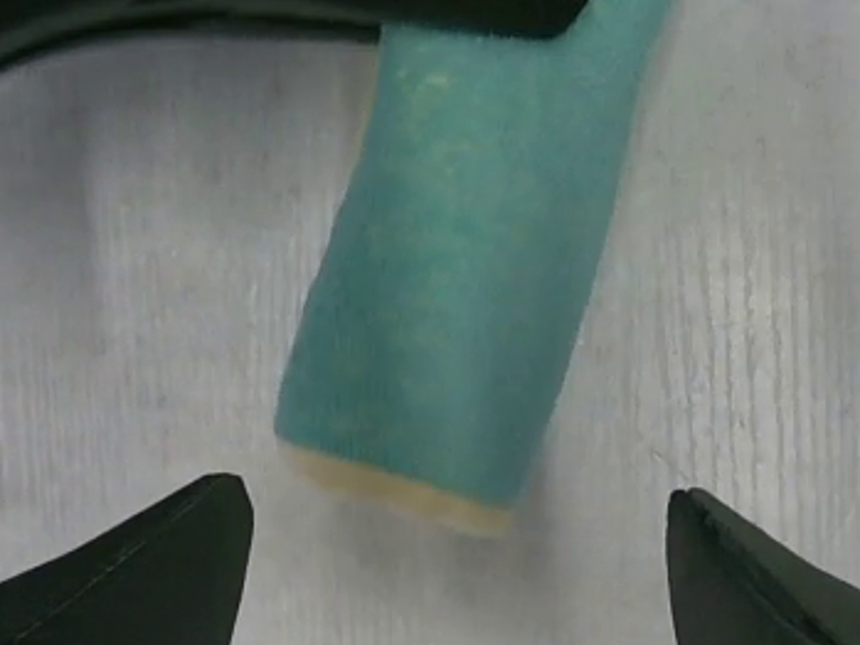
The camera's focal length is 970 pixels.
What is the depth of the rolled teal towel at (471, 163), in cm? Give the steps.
Physical size ~ 5.1 cm
Edges: (365, 133), (614, 204)
Apparent size = sqrt((614 - 365)**2 + (204 - 133)**2) = 259 px
Depth = focal length * physical size / apparent size = 970 * 5.1 / 259 = 19.1 cm
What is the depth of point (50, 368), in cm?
23.0
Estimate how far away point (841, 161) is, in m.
0.223
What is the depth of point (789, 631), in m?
0.088
